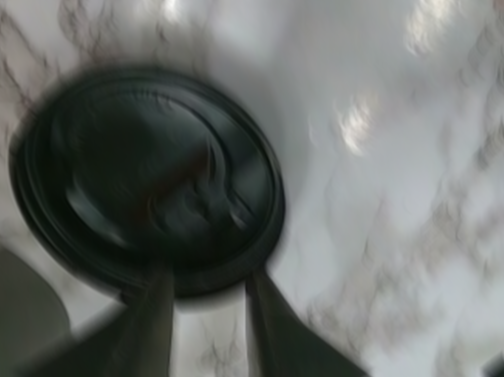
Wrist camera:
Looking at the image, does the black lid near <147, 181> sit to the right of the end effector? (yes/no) no
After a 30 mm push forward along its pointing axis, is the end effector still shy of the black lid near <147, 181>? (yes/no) yes
